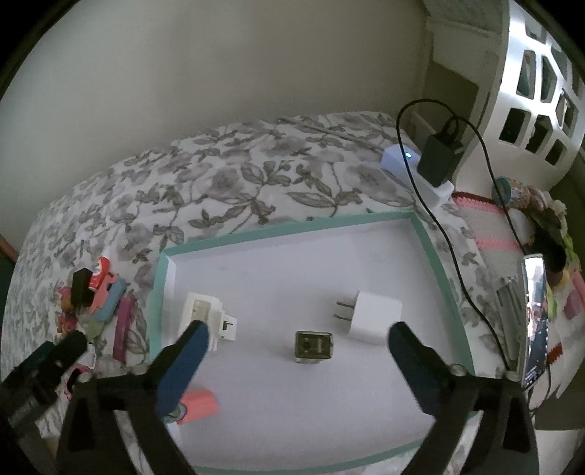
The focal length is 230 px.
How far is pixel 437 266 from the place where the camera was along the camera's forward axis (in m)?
0.199

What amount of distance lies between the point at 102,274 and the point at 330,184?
0.354 meters

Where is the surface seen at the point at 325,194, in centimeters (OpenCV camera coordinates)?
(3.8, -8.1, 28.4)

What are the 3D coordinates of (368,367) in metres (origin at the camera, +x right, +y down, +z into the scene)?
(0.065, 0.099, 0.179)

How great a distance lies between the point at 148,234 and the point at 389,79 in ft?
1.894

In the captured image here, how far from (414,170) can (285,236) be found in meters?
0.205

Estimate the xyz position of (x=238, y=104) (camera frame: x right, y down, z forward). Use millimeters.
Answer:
(-128, -338, 403)

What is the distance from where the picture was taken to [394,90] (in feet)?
1.268

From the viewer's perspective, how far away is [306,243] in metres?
0.245

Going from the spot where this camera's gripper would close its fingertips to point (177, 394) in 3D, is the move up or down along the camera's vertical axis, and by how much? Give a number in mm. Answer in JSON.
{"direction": "down", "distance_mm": 18}

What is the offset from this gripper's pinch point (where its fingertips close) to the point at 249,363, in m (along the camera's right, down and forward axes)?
(-0.044, 0.061, 0.058)

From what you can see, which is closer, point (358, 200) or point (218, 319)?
point (218, 319)

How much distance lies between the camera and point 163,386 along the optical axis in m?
0.061

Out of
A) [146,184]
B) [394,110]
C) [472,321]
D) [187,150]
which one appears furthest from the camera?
[394,110]

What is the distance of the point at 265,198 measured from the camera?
287 mm

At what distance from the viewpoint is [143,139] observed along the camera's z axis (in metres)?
0.406

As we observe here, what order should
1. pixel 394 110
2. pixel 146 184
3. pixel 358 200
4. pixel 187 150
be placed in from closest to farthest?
1. pixel 358 200
2. pixel 146 184
3. pixel 187 150
4. pixel 394 110

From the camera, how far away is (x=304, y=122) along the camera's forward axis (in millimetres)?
388

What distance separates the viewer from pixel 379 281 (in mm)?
218

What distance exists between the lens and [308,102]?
16.50 inches

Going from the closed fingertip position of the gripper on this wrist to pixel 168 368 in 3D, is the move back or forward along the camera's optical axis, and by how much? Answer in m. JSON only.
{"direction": "back", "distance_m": 0.062}

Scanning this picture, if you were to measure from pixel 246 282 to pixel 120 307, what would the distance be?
175 millimetres

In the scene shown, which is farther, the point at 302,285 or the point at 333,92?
the point at 333,92

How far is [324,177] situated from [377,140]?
6.04 inches

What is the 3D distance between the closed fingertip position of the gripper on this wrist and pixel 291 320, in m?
0.080

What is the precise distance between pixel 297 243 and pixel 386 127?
13.20 inches

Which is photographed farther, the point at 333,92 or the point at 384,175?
the point at 333,92
